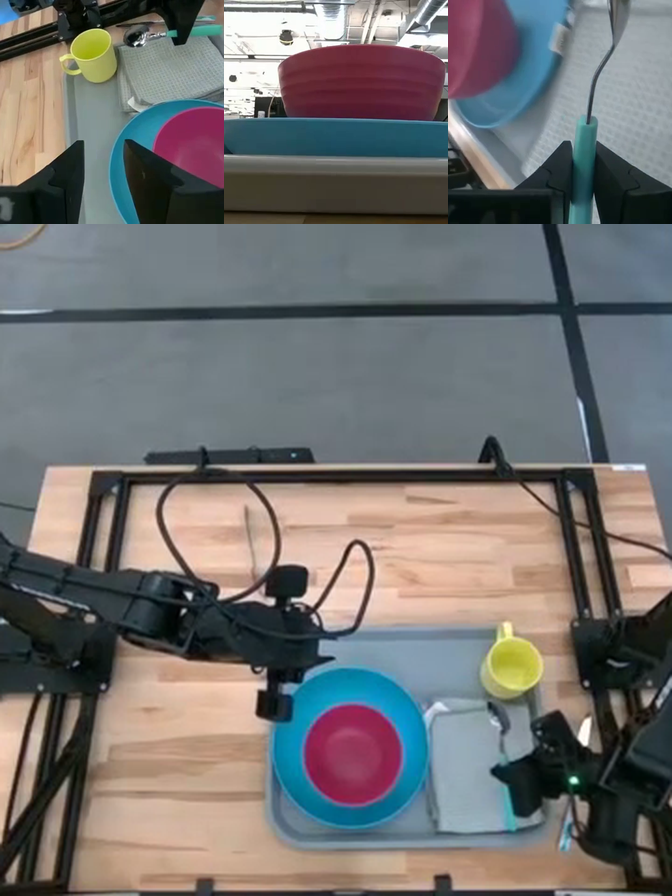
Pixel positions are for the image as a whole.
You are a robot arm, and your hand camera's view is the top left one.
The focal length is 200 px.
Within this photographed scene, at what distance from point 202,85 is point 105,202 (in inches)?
11.05

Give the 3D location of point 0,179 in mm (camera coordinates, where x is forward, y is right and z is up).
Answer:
(409, -243, -147)

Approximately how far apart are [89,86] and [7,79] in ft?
0.876

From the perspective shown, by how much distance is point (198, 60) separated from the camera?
437 mm

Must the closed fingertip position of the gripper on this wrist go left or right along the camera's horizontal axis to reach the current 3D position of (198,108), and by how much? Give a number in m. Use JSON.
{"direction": "right", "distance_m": 0.130}

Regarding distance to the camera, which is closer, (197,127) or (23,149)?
(197,127)

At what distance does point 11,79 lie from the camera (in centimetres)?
55.1

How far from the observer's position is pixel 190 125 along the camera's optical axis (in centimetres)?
32.3

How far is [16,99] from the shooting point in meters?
0.510

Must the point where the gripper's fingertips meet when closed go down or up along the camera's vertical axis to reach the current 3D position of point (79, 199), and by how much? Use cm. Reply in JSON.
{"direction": "down", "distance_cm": 1.8}

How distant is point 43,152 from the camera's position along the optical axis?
1.382 ft

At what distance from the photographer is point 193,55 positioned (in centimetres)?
44.6

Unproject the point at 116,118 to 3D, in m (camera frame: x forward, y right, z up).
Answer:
(0.423, 0.008, -0.012)

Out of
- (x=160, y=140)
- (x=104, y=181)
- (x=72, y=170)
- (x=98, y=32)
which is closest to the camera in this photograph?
(x=72, y=170)

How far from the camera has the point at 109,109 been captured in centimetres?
43.6

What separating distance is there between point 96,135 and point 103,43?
0.654 feet

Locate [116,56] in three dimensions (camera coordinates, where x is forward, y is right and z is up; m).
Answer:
(0.492, 0.010, 0.133)

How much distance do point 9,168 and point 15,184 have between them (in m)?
0.041

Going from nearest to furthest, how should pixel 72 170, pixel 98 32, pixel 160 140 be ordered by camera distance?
pixel 72 170 → pixel 160 140 → pixel 98 32

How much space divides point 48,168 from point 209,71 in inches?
16.46

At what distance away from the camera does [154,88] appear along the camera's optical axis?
1.402ft

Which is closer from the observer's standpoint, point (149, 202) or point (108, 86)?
point (149, 202)

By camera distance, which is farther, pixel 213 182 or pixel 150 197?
pixel 213 182

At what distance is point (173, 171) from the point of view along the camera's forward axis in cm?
7.3

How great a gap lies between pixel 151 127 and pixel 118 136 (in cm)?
6.7

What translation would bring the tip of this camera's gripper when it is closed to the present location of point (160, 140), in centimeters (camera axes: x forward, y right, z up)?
(19.6, 7.4, -2.1)

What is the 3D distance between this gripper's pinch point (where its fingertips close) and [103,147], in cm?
29.2
